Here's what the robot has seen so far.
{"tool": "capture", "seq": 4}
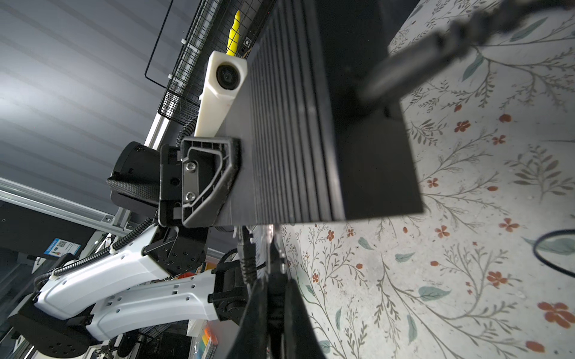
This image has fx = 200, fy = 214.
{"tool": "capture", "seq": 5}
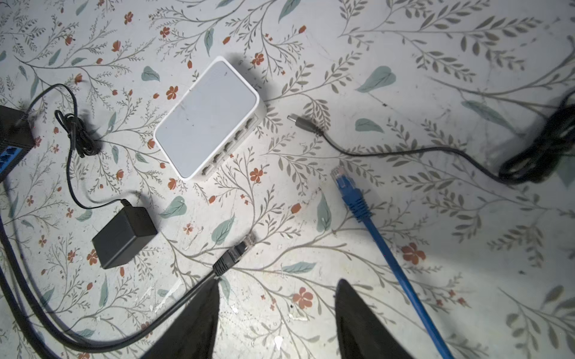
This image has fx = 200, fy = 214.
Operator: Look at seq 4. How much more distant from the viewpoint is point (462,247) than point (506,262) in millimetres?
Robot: 30
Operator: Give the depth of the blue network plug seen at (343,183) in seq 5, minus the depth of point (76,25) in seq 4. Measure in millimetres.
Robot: -244
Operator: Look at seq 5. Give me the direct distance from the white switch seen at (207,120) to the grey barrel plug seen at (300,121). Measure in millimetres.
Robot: 88
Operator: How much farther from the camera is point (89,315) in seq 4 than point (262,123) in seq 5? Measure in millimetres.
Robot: 119
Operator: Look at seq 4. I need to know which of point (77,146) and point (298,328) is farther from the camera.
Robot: point (77,146)
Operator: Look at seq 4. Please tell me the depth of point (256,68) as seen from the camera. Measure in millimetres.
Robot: 82
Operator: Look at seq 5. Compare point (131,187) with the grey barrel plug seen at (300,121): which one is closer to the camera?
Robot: grey barrel plug seen at (300,121)
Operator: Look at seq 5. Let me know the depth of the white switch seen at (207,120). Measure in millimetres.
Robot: 192
